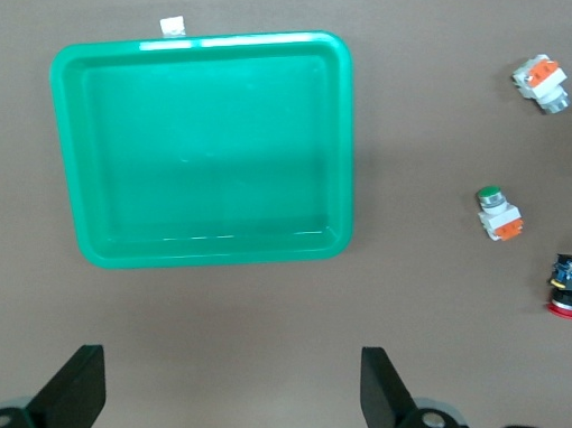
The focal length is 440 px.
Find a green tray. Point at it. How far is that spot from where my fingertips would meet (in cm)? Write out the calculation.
Where the fingertips would meet: pixel (234, 356), depth ≈ 16.4 cm
Green tray: pixel (206, 147), depth ≈ 52.3 cm
Ahead = object depth − fingertip depth = 52.3 − 16.4 = 35.9 cm
Right of the fingertips ≈ -5.5 cm
Down from the fingertips ≈ -11.6 cm
Straight-line distance = √(ahead² + right² + down²) = √(35.9² + (-5.5)² + (-11.6)²) = 38.1 cm
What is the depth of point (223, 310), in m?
0.578
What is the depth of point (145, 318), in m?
0.580
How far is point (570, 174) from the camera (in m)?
0.534
